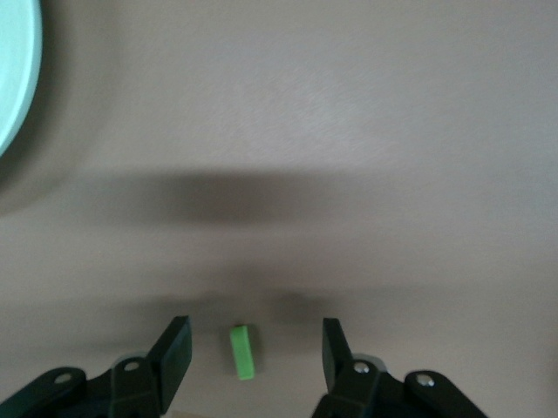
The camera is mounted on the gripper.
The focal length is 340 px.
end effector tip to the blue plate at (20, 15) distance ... 189 mm
